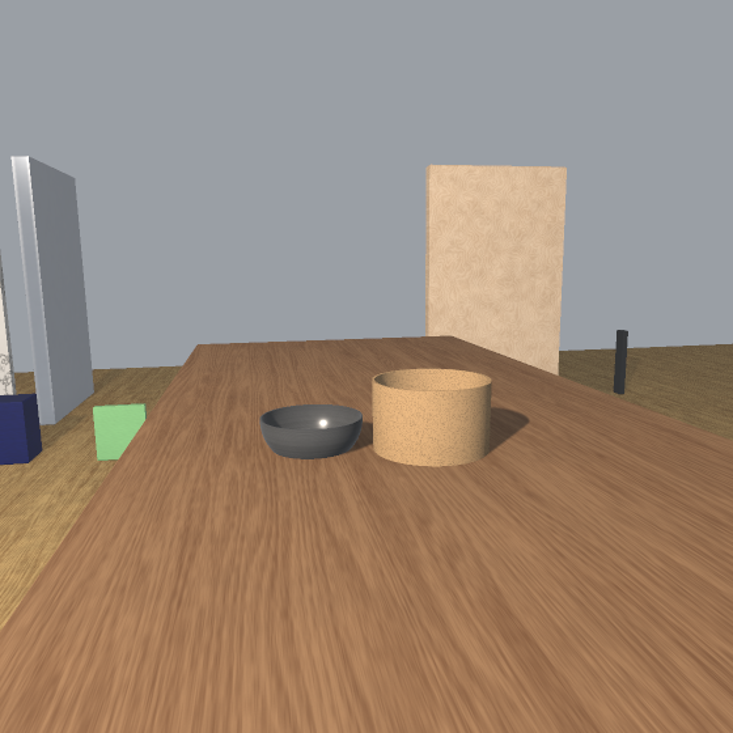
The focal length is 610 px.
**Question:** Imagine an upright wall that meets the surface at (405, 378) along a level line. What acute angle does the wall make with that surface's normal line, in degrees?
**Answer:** 90

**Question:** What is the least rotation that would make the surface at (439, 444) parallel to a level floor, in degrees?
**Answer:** 89

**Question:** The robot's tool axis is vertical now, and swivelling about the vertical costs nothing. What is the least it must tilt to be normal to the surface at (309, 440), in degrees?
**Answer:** 80

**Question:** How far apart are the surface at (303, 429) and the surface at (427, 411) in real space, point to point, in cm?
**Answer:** 11

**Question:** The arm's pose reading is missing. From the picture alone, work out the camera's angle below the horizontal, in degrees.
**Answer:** 10

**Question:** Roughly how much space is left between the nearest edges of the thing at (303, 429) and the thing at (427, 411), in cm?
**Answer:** 1

